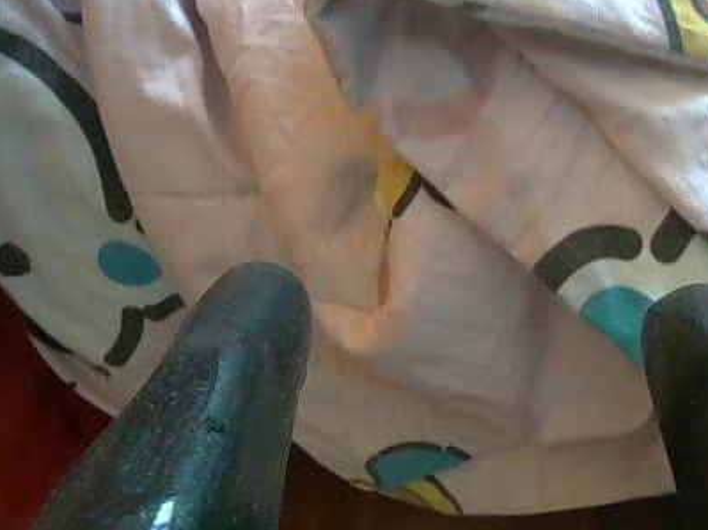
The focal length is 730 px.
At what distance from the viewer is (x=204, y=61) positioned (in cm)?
23.0

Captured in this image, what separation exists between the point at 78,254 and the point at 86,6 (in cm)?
9.3

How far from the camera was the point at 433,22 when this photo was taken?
6.73 inches

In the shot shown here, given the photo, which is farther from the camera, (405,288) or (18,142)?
(18,142)

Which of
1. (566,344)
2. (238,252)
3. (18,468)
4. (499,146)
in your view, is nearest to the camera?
(499,146)

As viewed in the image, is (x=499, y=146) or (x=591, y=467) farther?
(x=591, y=467)

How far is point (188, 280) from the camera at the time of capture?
0.26 m

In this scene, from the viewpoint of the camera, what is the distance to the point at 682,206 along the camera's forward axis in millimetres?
178

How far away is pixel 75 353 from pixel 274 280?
0.25 metres

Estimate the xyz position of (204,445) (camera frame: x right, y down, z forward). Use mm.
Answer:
(-13, 16, 62)

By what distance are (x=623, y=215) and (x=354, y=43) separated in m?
0.08

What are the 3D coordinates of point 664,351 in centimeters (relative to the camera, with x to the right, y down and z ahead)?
(4.2, 1.2, 9.1)

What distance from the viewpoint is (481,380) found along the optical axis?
230 millimetres

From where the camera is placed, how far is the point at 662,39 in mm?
168

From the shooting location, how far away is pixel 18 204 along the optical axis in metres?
0.28

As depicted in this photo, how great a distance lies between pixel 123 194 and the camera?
26.0cm

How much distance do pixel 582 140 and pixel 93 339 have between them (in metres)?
0.22

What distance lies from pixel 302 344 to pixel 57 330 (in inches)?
9.70

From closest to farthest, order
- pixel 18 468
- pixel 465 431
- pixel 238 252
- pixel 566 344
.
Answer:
pixel 566 344
pixel 238 252
pixel 465 431
pixel 18 468

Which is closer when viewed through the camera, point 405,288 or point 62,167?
point 405,288

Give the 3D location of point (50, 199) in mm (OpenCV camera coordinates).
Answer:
(-110, -24, 270)

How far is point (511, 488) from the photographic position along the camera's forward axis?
29.8 cm

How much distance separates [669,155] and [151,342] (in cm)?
21.6
